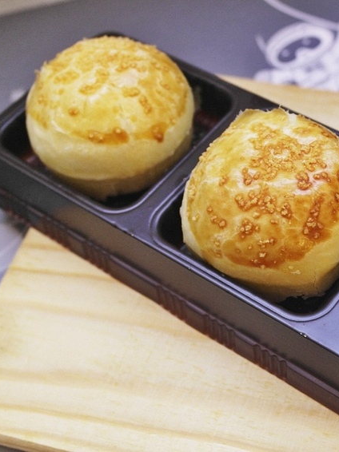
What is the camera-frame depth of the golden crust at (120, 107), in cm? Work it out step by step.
Edges: (25, 116), (194, 116)
Actual size parallel to the image plane ≈ 5.7 cm
Apparent size = 194 − 25 = 169 px
Focal length ≈ 920 px
Distance = focal length × actual size ÷ apparent size = 920 × 5.7 ÷ 169 = 31.0 cm
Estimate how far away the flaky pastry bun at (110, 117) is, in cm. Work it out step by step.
Edges: (25, 114), (195, 114)
Actual size parallel to the image plane ≈ 5.7 cm
Apparent size = 195 − 25 = 170 px
Distance = focal length × actual size ÷ apparent size = 920 × 5.7 ÷ 170 = 30.8 cm
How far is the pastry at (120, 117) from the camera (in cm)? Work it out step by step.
Edges: (24, 115), (194, 115)
Actual size parallel to the image plane ≈ 5.7 cm
Apparent size = 194 − 24 = 170 px
Distance = focal length × actual size ÷ apparent size = 920 × 5.7 ÷ 170 = 30.8 cm
